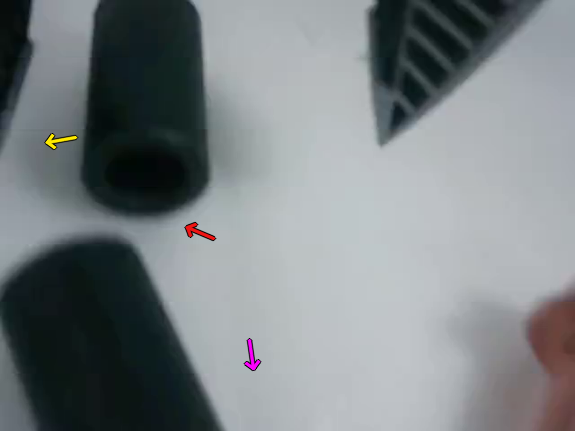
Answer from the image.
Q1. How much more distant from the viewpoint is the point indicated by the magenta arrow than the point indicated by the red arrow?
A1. 4 centimeters.

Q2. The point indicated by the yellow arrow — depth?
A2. 17 centimeters.

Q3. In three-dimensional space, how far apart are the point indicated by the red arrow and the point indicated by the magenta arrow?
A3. 9 centimeters.

